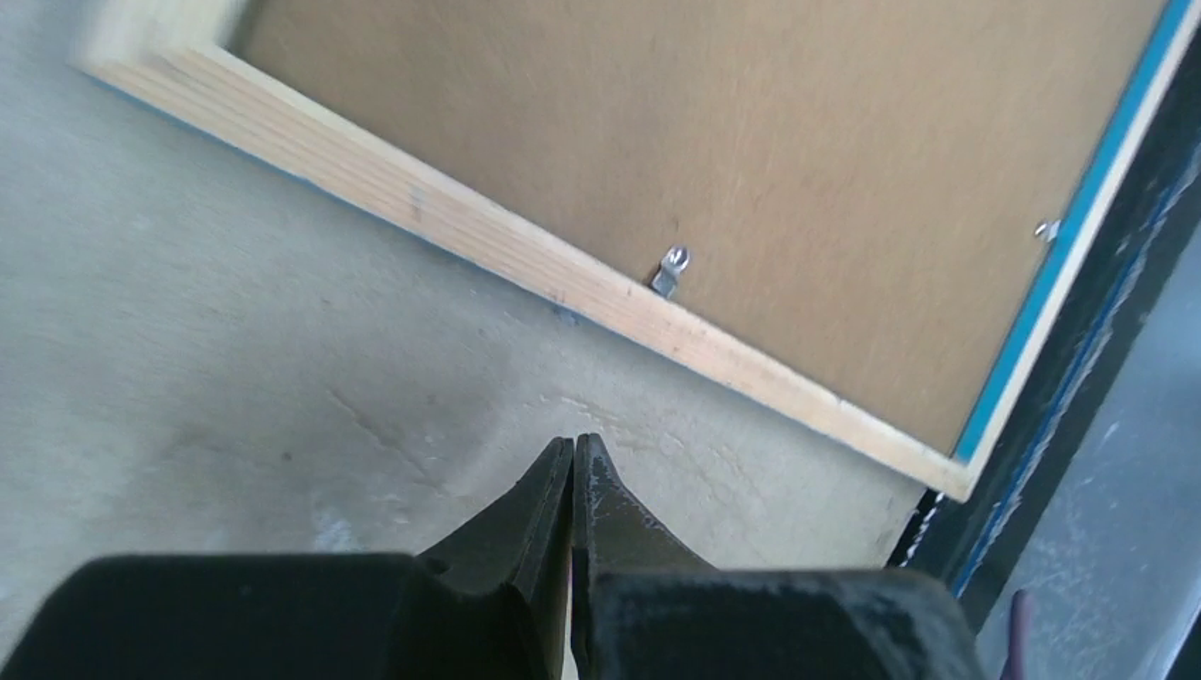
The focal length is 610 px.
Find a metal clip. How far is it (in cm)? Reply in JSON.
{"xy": [673, 262], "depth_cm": 17.6}
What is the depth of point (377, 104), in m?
0.129
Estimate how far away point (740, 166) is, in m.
0.179
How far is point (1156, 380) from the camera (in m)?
0.399
